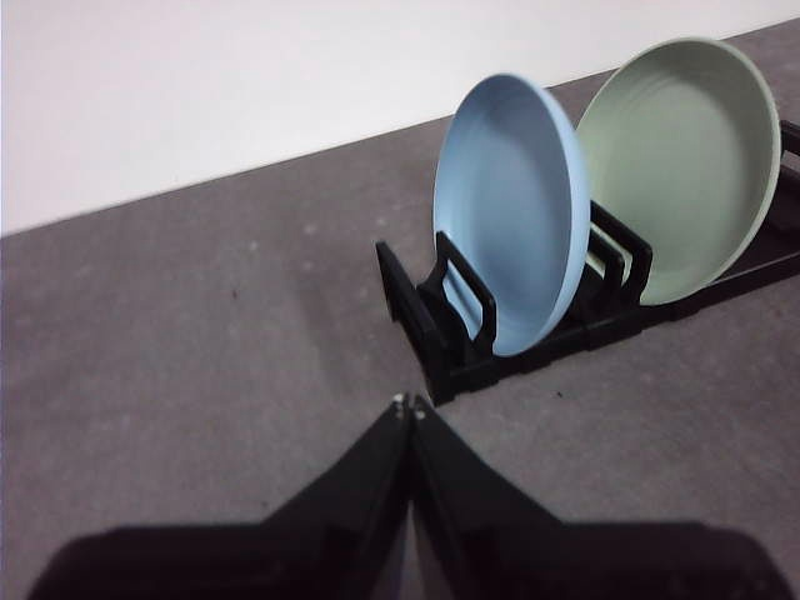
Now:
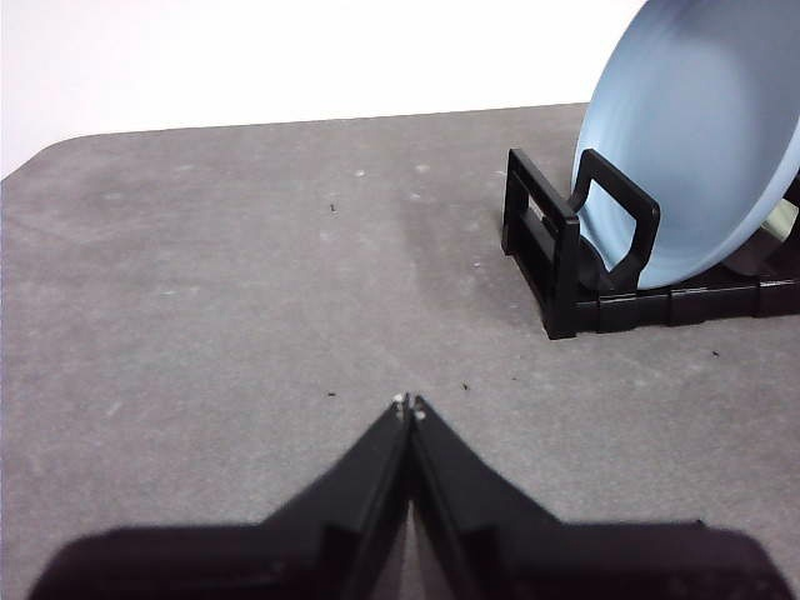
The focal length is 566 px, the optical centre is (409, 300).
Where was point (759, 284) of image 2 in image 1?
[586, 327]
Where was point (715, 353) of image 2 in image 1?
[559, 393]
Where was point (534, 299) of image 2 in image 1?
[419, 366]
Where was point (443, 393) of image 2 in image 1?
hidden
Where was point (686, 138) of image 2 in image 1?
[512, 217]
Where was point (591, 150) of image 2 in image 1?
[443, 233]
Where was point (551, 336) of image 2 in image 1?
[435, 404]
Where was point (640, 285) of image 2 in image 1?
[495, 353]
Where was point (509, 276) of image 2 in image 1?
[398, 346]
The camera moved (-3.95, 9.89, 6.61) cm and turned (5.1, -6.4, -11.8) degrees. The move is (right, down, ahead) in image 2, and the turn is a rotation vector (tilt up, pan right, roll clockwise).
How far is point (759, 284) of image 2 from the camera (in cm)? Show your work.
Match in image 1: (586, 327)
Lens distortion: small
Corrected for the turn = (586, 327) rotated by (-5.1, 6.4, 11.8) degrees = (645, 424)
Parallax in y = 424 - 284 = 140 px
Pixels from centre = 424 - 300 = 124 px
Depth = (focal length * move down - pixels from centre * move ahead) / parallax = (566 * 9.89 - 124 * 6.61) / 140 = (5597.74 - 819.64) / 140 = 4778.1 / 140 = 34.1 cm
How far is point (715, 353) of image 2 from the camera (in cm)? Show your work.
Match in image 1: (559, 393)
Lens distortion: small
Corrected for the turn = (559, 393) rotated by (-5.1, 6.4, 11.8) degrees = (603, 487)
Parallax in y = 487 - 353 = 134 px
Pixels from centre = 487 - 300 = 187 px
Depth = (focal length * move down - pixels from centre * move ahead) / parallax = (566 * 9.89 - 187 * 6.61) / 134 = (5597.74 - 1236.07) / 134 = 4361.67 / 134 = 32.5 cm
